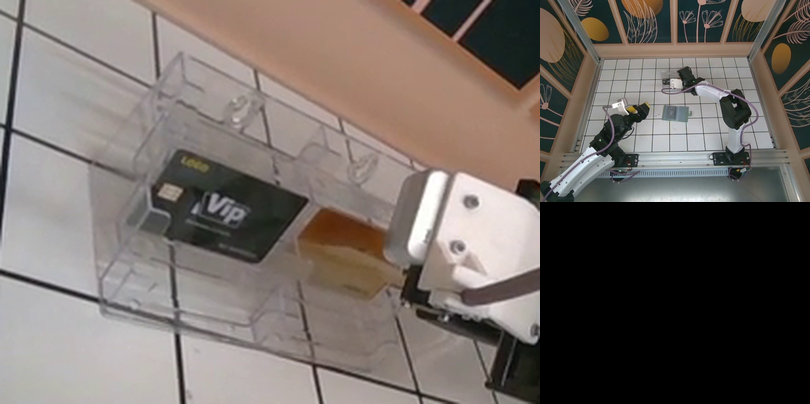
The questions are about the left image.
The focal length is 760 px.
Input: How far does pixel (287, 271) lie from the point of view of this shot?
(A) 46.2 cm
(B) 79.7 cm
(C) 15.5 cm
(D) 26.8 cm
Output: (A) 46.2 cm
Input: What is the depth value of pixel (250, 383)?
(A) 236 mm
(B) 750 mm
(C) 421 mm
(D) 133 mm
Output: (C) 421 mm
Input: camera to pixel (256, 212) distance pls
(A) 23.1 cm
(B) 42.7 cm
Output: (B) 42.7 cm
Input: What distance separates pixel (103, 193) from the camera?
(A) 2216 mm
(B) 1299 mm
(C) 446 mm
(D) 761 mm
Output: (C) 446 mm
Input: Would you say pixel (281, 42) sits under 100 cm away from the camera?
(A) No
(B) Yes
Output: (B) Yes
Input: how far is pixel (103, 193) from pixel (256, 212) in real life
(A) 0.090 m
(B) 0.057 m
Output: (A) 0.090 m
